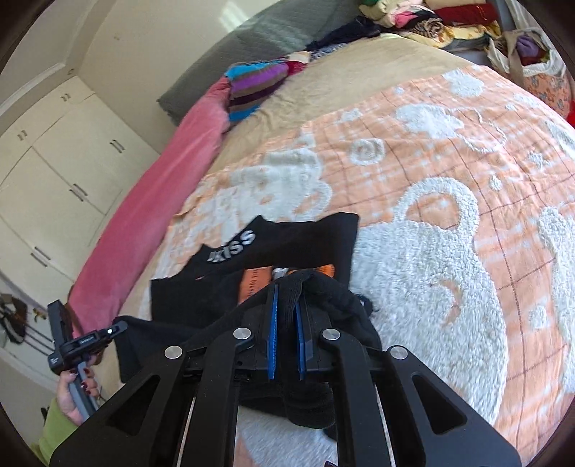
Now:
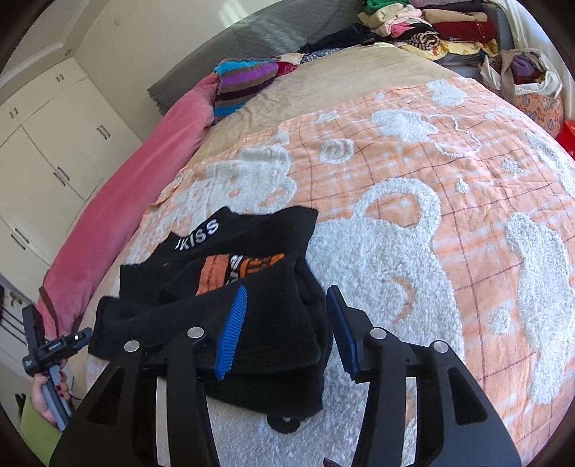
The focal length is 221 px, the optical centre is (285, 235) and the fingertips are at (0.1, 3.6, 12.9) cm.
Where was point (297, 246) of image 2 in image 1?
[343, 254]
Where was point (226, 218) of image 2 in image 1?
[263, 228]
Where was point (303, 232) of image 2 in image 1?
[348, 239]
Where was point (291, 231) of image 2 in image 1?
[336, 239]
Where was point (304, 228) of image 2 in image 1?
[349, 235]
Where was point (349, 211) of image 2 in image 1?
[390, 215]
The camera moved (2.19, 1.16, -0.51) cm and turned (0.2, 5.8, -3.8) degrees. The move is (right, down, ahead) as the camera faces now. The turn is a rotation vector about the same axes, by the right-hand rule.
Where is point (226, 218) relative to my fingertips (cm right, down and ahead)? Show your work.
Match in image 1: (263, 228)
Lens distortion: small
Corrected for the turn = (263, 228) rotated by (-0.2, -5.8, 3.8) degrees = (241, 226)
Disparity in x = 241 - 226 = 15 px
Pixels from centre = 241 - 285 = -44 px
Depth = (focal length · move right - pixels from centre · move ahead) / disparity = (221 · 2.19 - (-44) · (-0.51)) / 15 = (483.99 - 22.44) / 15 = 461.55 / 15 = 30.8 cm
Right of the camera ≈ -8.4 cm
Down from the camera ≈ -2.4 cm
Offset = (right, down, depth) - fingertips = (-8.4, -2.4, 30.8) - (0.1, 3.6, 12.9) = (-8.5, -6.0, 17.9) cm
If I closed now, would that point be between the fingertips? no
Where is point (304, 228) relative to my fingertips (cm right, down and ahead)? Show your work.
Match in image 1: (349, 235)
Lens distortion: too large to triangulate
Depth by eye ≈ 21.9 cm
Right of the camera = (x - centre x) · depth / focal length = (304 - 285) · 21.9 / 221 = 1.9 cm
Down from the camera = (y - centre y) · depth / focal length = (228 - 235) · 21.9 / 221 = -0.7 cm
Offset = (right, down, depth) - fingertips = (1.9, -0.7, 21.9) - (0.1, 3.6, 12.9) = (1.8, -4.3, 9.0) cm
If I closed now, would that point be between the fingertips? no
